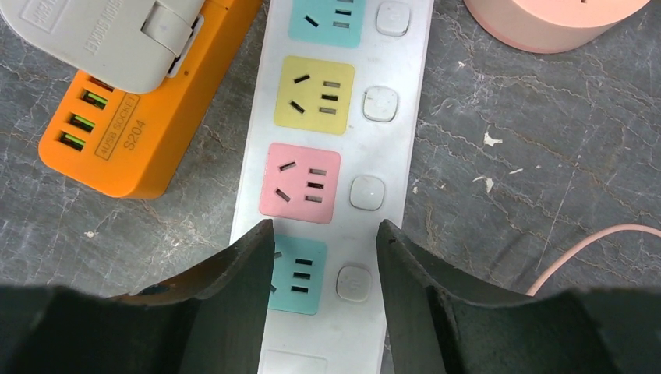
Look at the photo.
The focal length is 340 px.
Input: Excluding the object nearer the right edge of the view, which one remains, the orange plastic power strip at [118, 135] or the white power strip at [329, 147]?
a: the orange plastic power strip b: the white power strip
Output: a
Input: From the camera's view, which of the two is not the rightmost: the white power strip at [329, 147] or the white adapter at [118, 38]?
a: the white power strip b: the white adapter
Output: b
Input: To approach the white adapter, should a gripper at the image's centre head right or left in the picture?
a: right b: left
Output: b
Input: If detections are sorted by top-left-origin y in descending order, which comes first, the white adapter or the orange plastic power strip at [118, 135]?
a: the white adapter b: the orange plastic power strip
Output: b
